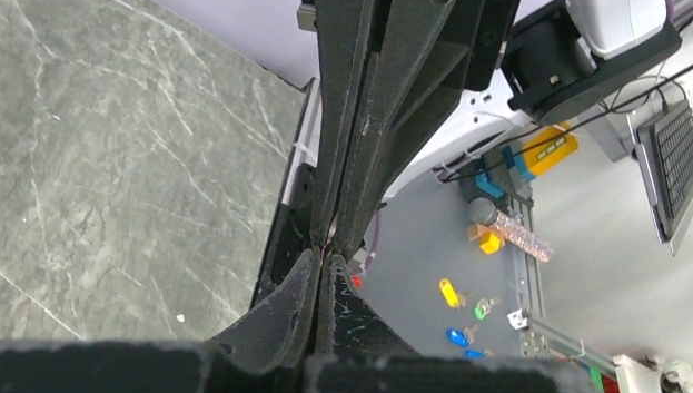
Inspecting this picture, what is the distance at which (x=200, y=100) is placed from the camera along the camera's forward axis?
2.195 ft

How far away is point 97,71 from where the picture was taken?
1.945 ft

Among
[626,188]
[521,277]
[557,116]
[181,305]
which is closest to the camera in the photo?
[557,116]

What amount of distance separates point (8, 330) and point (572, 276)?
1594 mm

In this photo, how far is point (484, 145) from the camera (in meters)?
0.853

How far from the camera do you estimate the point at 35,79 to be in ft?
1.773

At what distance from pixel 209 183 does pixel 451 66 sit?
50.5cm

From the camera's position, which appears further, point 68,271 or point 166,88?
point 166,88

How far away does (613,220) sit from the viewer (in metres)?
1.335

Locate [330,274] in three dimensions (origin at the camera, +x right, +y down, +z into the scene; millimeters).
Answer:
(-4, 19, 120)

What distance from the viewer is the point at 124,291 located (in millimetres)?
495

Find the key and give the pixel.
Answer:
(355,281)

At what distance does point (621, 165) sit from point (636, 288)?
0.657m

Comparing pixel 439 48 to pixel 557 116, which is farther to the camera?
pixel 557 116

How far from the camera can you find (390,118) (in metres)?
0.133

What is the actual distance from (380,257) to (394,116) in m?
0.611

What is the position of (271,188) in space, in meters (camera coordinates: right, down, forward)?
(-0.104, -0.011, 0.674)

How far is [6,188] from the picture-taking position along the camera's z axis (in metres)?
0.472
